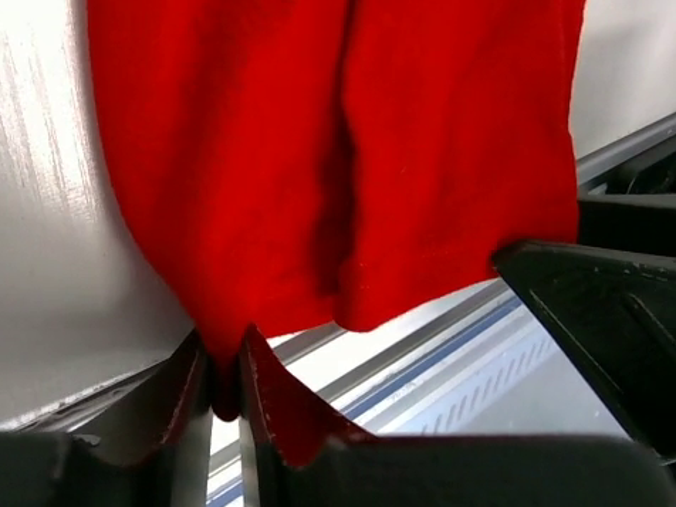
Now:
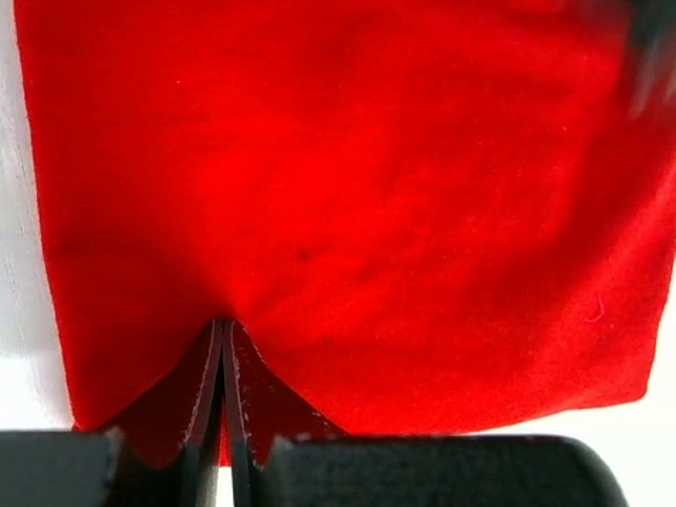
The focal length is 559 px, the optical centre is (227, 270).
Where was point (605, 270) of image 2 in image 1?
out of view
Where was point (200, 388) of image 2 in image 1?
on the gripper
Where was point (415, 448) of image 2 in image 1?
on the gripper
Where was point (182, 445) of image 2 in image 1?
on the gripper
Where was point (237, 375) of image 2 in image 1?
on the gripper
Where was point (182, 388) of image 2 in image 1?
on the gripper
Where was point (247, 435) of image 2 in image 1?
on the gripper
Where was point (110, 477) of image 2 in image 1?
on the gripper
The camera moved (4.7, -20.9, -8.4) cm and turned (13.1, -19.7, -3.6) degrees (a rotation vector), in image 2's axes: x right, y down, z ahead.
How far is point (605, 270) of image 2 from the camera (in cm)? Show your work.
Same point in image 1: out of view, so can't triangulate
Depth ≈ 15.8 cm
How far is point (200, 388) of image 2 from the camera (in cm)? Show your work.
Same point in image 1: it moves with the camera, so can't triangulate
Depth ≈ 9.6 cm
